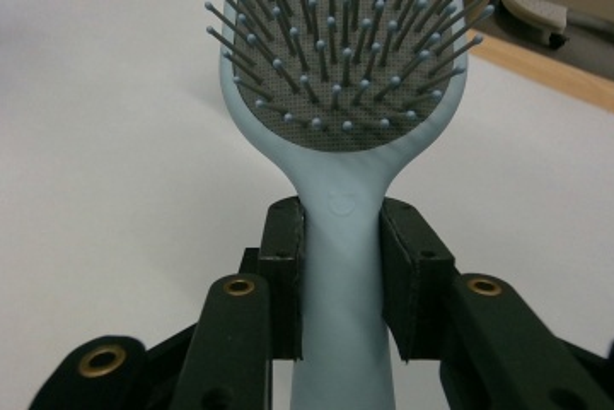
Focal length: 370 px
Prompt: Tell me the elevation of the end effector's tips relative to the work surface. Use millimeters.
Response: 96 mm

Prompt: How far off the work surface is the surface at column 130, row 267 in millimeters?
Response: 0 mm

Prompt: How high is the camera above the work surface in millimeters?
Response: 188 mm

